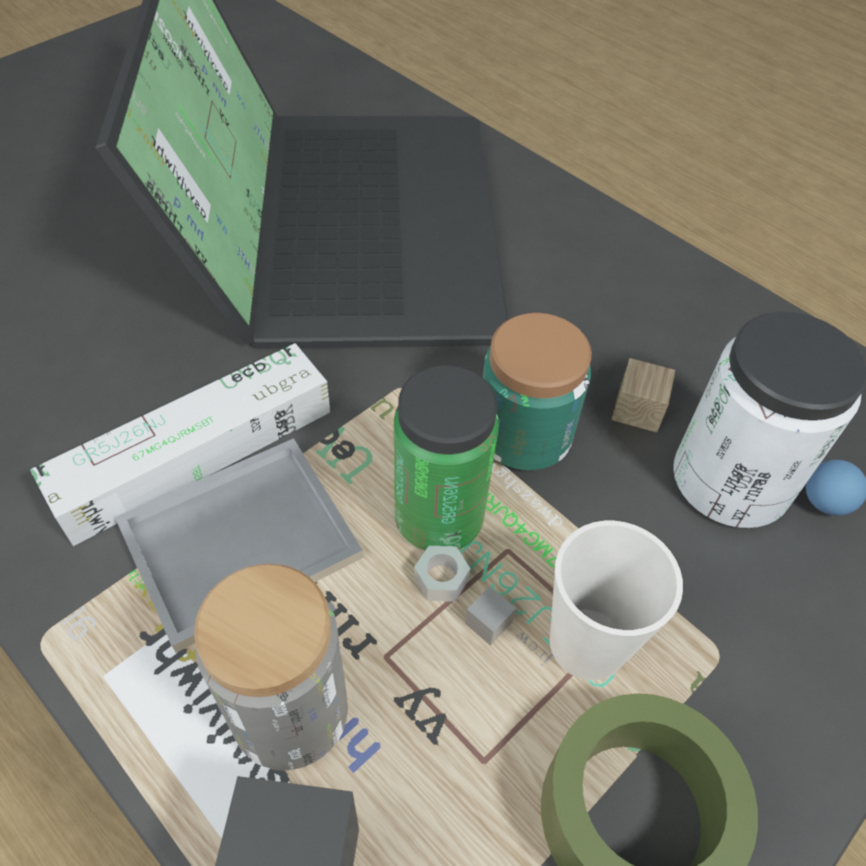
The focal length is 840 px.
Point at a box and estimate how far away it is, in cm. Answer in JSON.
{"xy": [182, 442], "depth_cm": 58.0}
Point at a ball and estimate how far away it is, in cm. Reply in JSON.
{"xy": [836, 487], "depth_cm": 58.0}
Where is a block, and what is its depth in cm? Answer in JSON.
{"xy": [643, 395], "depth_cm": 62.4}
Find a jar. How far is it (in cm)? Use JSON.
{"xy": [537, 388], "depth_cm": 54.5}
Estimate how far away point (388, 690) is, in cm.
52.0
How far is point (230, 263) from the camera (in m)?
0.667
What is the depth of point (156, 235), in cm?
76.6
